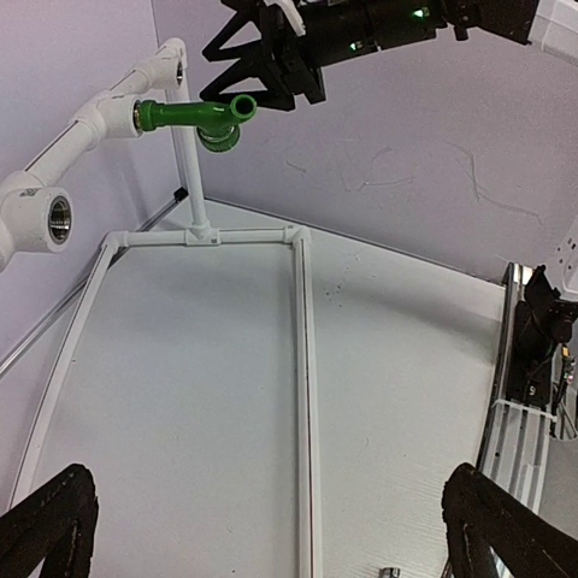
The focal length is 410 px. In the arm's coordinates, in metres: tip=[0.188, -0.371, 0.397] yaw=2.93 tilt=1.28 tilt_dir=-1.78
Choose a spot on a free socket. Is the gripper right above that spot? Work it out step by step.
Free socket: pixel (53, 217)
Spot straight below the gripper: below the image
Gap right in the image ≈ -0.121 m
Gap up in the image ≈ 0.137 m
Image right, in the arm's axes = (cos(yaw), sin(yaw)) = (cos(2.93), sin(2.93)) = (-0.978, 0.210)
Image up, in the arm's axes = (-sin(yaw), cos(yaw)) = (-0.210, -0.978)
Move = gap right * image right + gap up * image up = -0.121 * (-0.978, 0.210) + 0.137 * (-0.210, -0.978) = (0.090, -0.159) m
New position = tip + move = (0.188, -0.371) + (0.090, -0.159) = (0.278, -0.530) m
Length of the move = sqrt(0.090^2 + (-0.159)^2) = 0.183 m
Lined up (within 0.02 m)? 0.183 >= 0.02, so no
